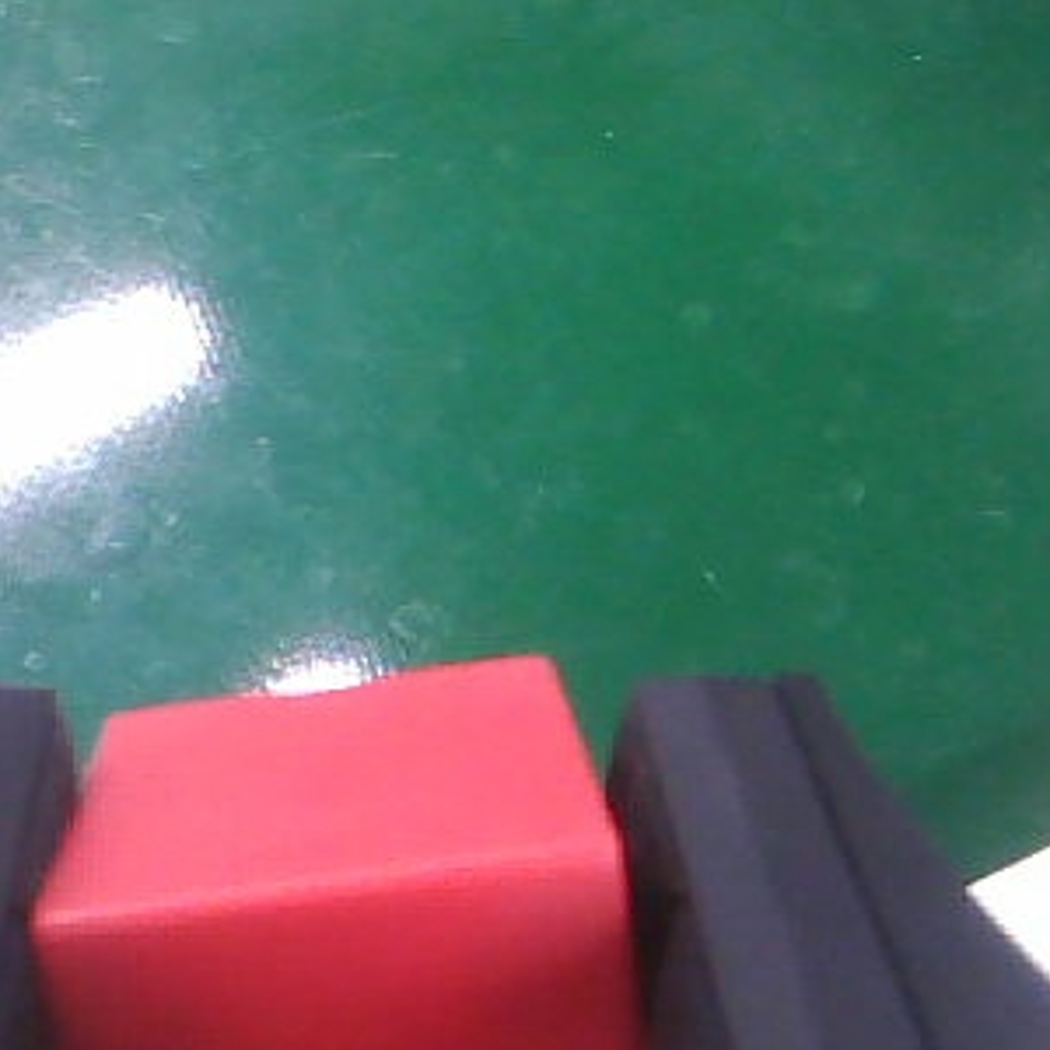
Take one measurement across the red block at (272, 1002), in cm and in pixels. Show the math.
Physical size ≈ 3.3 cm
Endpoints: (57, 1027), (631, 963)
Size in the image = √((631 − 57)² + (1027 − 963)²) = 578 px
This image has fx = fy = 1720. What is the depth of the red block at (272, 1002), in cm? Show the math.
Depth = focal length × physical size ÷ size in the image = 1720 × 3.3 ÷ 578 = 9.8 cm
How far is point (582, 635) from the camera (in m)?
0.414
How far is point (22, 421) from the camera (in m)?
0.451
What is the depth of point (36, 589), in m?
0.423
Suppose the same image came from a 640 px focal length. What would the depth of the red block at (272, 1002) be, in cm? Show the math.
Depth = focal length × physical size ÷ size in the image = 640 × 3.3 ÷ 578 = 3.7 cm
